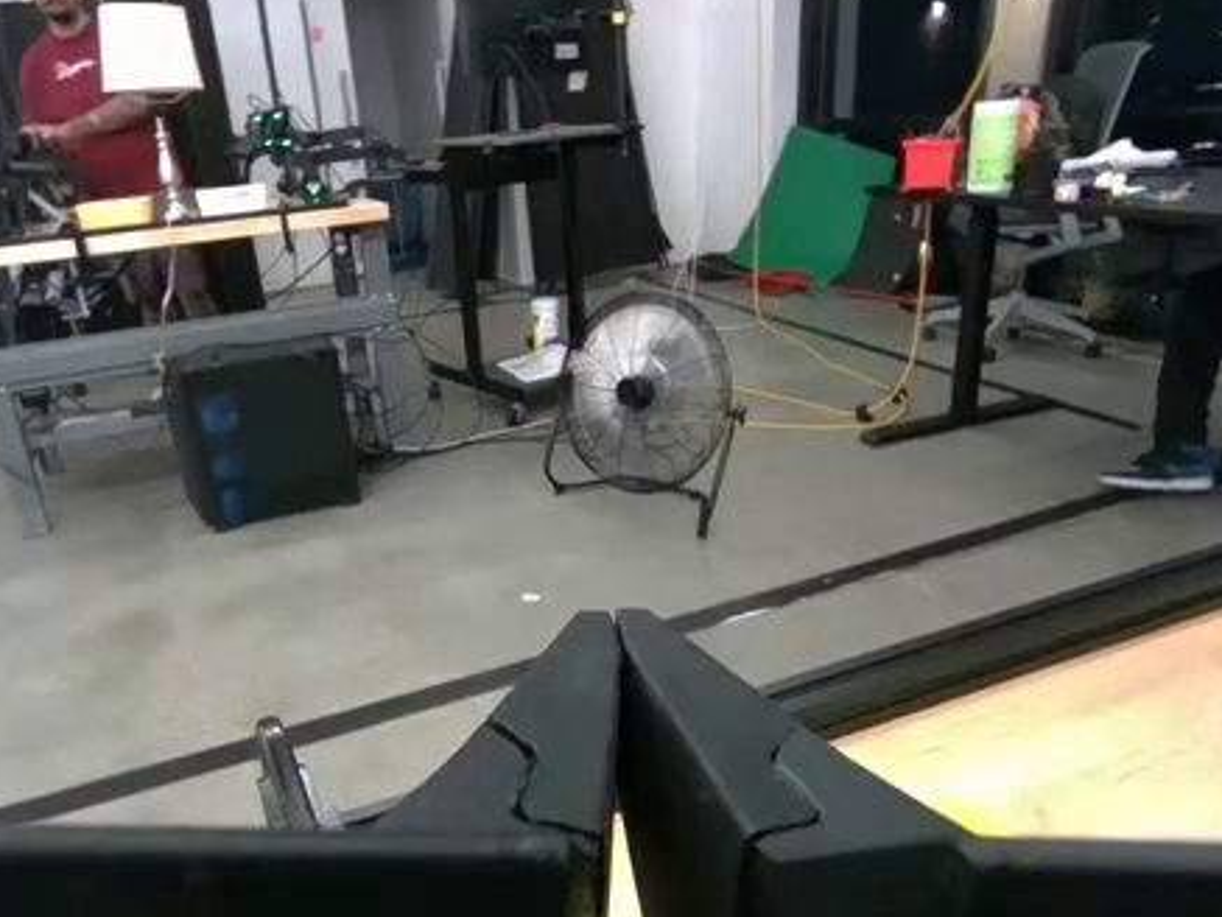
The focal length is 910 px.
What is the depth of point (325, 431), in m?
2.562
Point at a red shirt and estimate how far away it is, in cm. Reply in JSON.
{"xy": [57, 76], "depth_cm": 266.8}
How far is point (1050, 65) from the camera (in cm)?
352.4
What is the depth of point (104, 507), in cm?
276.4
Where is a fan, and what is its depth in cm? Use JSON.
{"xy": [647, 412], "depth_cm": 232.8}
